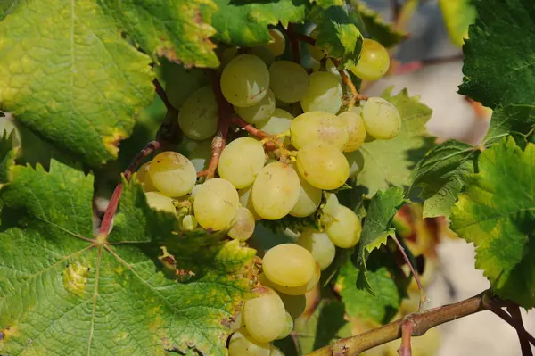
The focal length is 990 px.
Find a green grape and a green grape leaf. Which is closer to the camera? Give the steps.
Green grape: at (318, 129), depth ≈ 35.4 cm
Green grape leaf: at (398, 148), depth ≈ 43.8 cm
Compare the depths: 35.4 < 43.8
Closer to the camera: green grape
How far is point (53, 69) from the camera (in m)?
0.334
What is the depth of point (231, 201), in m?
0.342
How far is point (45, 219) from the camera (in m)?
0.347
